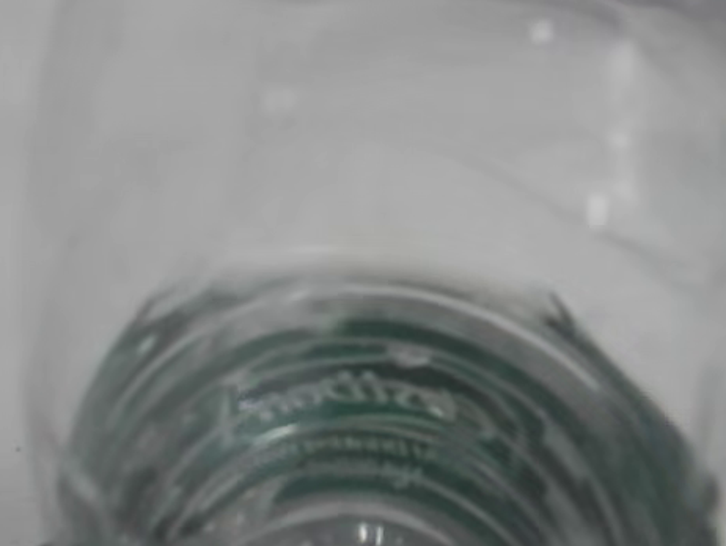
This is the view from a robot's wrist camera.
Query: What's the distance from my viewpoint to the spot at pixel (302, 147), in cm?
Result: 34.2 cm
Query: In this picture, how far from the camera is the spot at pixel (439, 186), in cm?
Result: 32.1 cm
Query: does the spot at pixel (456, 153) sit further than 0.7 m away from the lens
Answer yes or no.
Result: no
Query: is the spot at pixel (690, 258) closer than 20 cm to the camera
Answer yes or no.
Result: no
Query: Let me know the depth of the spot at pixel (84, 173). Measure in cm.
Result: 31.1 cm
